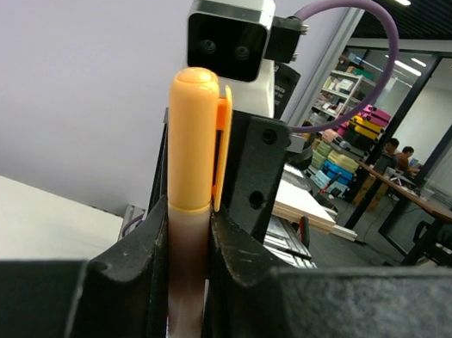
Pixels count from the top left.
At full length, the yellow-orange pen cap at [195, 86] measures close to 4 centimetres.
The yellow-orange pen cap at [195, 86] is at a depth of 9 centimetres.
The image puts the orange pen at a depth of 9 centimetres.
